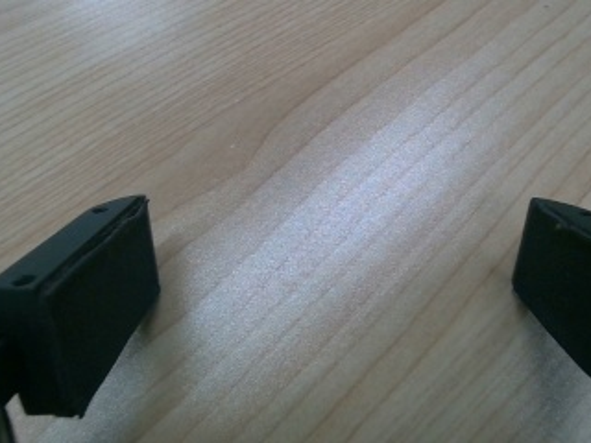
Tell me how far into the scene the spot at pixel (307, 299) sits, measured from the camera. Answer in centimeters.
That's 9.7 cm.
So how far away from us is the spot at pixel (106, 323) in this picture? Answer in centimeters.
Approximately 7.1 cm.
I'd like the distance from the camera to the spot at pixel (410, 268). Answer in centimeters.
I'd say 10.0 cm.
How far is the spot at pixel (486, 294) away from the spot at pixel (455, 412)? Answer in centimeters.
Roughly 2.9 cm.
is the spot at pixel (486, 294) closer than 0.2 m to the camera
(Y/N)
Y
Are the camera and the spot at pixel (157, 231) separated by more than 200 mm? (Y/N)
N
